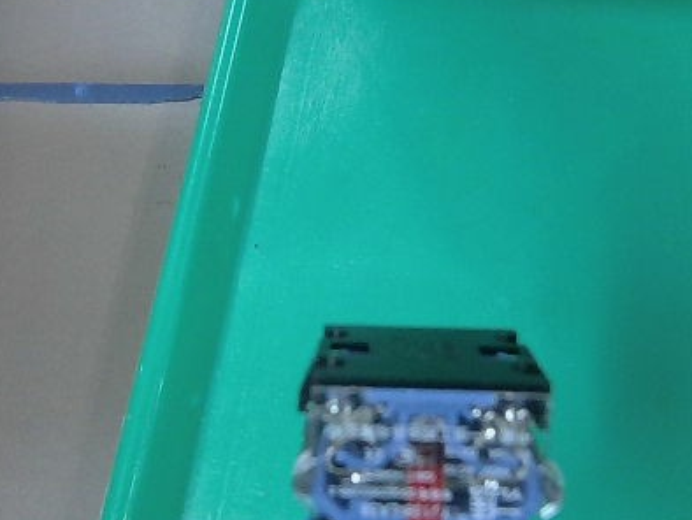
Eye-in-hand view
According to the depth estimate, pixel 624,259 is 0.31 m from the camera.
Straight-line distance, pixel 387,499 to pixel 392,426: 0.01 m.
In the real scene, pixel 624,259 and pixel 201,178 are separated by 0.16 m, point to point.
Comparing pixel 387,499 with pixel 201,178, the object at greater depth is pixel 201,178.
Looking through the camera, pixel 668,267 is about 0.31 m away.
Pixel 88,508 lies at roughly 0.30 m from the camera.
